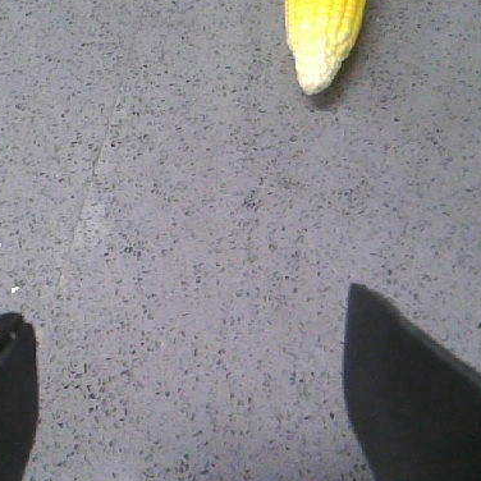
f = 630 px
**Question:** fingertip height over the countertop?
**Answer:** 152 millimeters

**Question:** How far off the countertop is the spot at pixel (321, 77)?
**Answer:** 24 millimeters

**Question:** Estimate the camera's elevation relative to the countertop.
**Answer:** 266 millimeters

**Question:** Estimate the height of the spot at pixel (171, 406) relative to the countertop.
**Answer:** 0 millimeters

